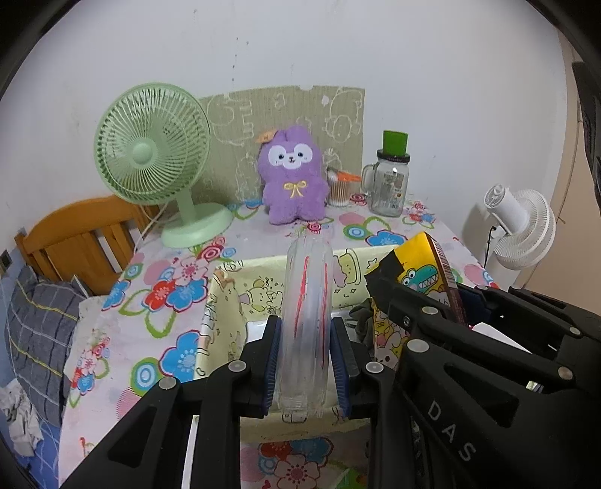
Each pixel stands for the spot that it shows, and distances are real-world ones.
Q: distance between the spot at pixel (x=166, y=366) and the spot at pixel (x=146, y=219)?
45.7 centimetres

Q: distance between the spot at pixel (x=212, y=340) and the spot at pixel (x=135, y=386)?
17.0 centimetres

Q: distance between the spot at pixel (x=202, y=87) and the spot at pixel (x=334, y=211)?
43.2 centimetres

